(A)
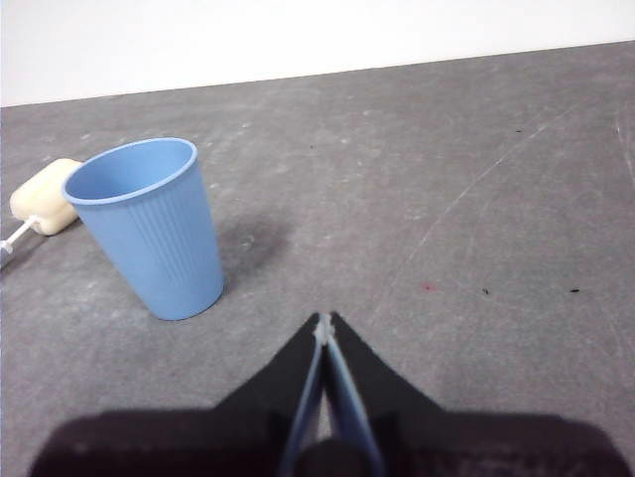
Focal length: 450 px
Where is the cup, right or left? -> Left.
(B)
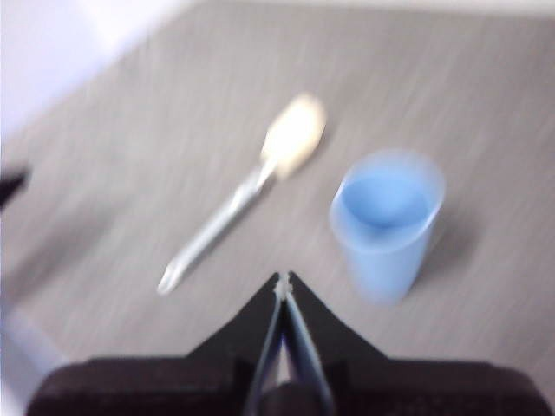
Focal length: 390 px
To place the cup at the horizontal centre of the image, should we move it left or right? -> Left.
